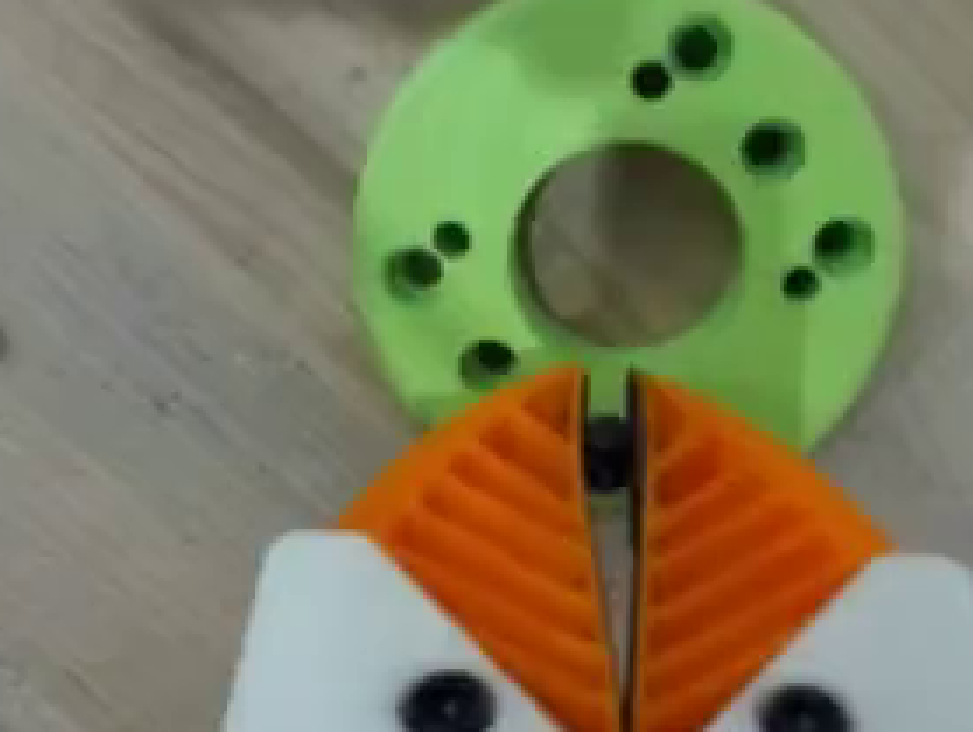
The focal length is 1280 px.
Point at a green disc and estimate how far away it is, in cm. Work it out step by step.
Position in the image: (610, 54)
Edge pixels: (362, 183), (900, 219)
Size in the image = √((900 - 362)² + (219 - 183)²) = 539 px
Real size ≈ 8.7 cm
Distance from the camera = focal length × real size / size in the image = 1280 × 8.7 / 539 = 20.7 cm
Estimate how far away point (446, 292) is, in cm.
20.9
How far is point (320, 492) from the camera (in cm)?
23.7
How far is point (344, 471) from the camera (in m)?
0.236
